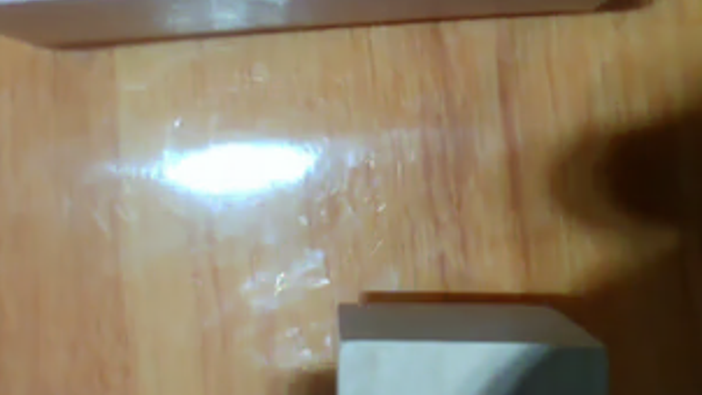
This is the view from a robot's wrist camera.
**Question:** How far off is the surface at [10, 80] from the surface at [284, 347]?
**Answer:** 10.1 cm.

**Question:** Tell me: the surface at [284, 347] or the surface at [73, 5], which is nearer the camera?
**Answer:** The surface at [73, 5].

**Question:** Any idea how far the surface at [654, 345] is from the surface at [638, 49]?
**Answer:** 7.4 cm.

**Question:** How much distance separates the camera from the surface at [10, 80]?
**Answer:** 27.4 cm.

**Question:** Tell me if the surface at [654, 345] is farther away than the surface at [514, 365].
**Answer:** Yes.

**Question:** does the surface at [638, 49] sit further than 10 cm away from the lens
**Answer:** Yes.

**Question:** Estimate the real-world distance between the surface at [514, 365] and the surface at [414, 117].
**Answer:** 10.6 cm.

